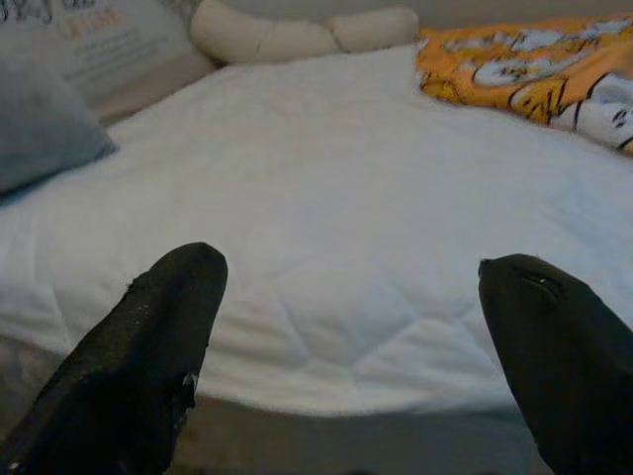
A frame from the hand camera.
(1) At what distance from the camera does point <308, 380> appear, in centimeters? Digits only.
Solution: 38.5
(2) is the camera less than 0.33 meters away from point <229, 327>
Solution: no
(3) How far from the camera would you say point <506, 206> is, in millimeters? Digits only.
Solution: 459
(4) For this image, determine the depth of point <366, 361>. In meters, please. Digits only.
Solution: 0.373
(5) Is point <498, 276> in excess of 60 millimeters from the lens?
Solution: yes
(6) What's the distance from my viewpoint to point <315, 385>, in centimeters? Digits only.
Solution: 38.0
